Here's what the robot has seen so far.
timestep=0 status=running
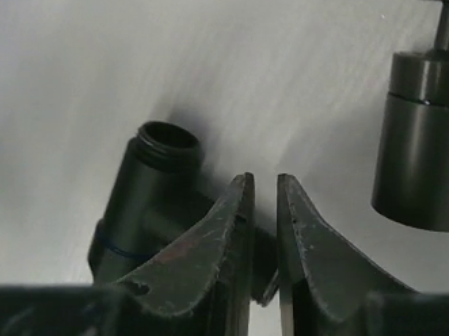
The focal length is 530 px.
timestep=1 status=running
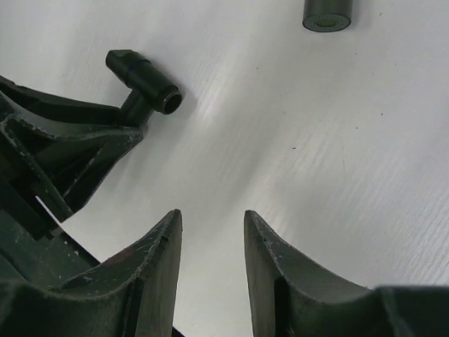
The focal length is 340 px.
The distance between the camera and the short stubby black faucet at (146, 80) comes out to 24.0 cm.
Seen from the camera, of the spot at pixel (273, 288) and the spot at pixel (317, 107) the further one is the spot at pixel (317, 107).
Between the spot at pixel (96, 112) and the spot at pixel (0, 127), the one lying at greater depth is the spot at pixel (96, 112).
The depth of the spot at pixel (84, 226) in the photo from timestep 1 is 29.6 cm.
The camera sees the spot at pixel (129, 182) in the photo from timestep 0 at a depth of 16.9 cm.
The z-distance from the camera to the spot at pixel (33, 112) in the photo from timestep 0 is 21.1 cm.
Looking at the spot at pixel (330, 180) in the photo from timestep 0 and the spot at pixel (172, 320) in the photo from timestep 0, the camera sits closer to the spot at pixel (172, 320) in the photo from timestep 0.
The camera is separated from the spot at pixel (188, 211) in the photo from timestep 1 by 25.3 cm.
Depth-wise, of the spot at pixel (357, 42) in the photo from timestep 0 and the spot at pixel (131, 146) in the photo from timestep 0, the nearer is the spot at pixel (357, 42) in the photo from timestep 0.
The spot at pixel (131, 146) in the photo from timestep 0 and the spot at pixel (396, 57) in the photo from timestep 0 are 8.7 cm apart.
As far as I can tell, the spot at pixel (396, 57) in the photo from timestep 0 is 12.4 cm from the camera.
